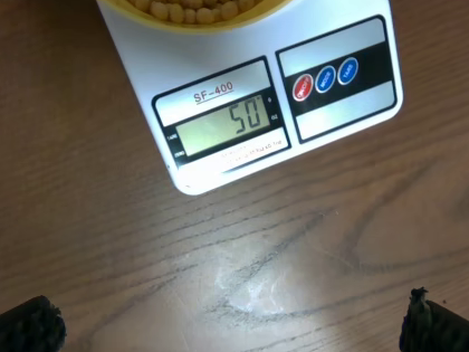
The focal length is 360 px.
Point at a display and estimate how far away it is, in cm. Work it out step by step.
Location: (233, 121)
Opposite edges: (181, 141), (265, 109)
Size in pixels = √((265 - 181)² + (141 - 109)²) = 90 px
Real size ≈ 5.1 cm
Distance from the camera = focal length × real size / size in pixels = 360 × 5.1 / 90 = 20.4 cm
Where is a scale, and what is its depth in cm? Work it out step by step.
Location: (258, 92)
Opposite edges: (139, 98), (401, 85)
Size in pixels = √((401 - 139)² + (98 - 85)²) = 262 px
Real size ≈ 15.6 cm
Distance from the camera = focal length × real size / size in pixels = 360 × 15.6 / 262 = 21.4 cm
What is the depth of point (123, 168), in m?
0.221
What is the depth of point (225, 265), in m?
0.246
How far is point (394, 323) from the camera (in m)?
0.279
